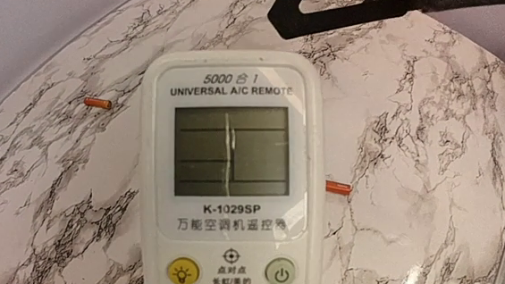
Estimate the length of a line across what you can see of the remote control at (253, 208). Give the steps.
Physical size ≈ 4.6 cm
Opposite edges: (141, 208), (323, 208)
Size in the image = 323 - 141 = 182 px
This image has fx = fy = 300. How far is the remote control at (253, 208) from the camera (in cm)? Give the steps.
Depth = focal length · physical size / size in the image = 300 · 4.6 / 182 = 7.6 cm
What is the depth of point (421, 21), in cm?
43.2
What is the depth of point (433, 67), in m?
0.37
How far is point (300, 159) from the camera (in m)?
0.07
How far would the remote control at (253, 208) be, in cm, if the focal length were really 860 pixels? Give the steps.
Depth = focal length · physical size / size in the image = 860 · 4.6 / 182 = 21.7 cm
